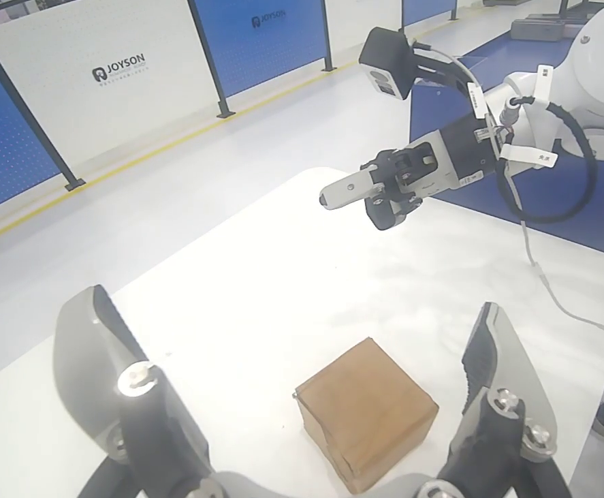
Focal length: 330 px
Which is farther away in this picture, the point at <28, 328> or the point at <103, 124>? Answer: point at <103, 124>
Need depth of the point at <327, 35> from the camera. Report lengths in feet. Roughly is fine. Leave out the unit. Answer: 12
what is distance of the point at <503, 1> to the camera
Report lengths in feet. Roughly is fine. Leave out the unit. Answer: 16
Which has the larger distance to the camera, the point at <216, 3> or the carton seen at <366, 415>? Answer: point at <216, 3>
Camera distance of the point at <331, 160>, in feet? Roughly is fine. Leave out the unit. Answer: 8
